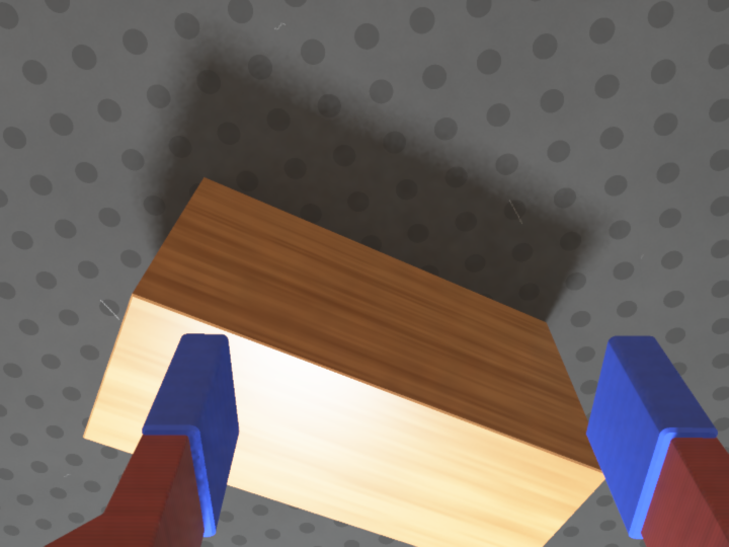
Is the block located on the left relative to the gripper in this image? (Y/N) Y.
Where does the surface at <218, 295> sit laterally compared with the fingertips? 0.050 meters to the left.
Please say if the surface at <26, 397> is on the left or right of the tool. Left.
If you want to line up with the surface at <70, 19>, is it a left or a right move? Left.
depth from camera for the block Around 0.173 meters.
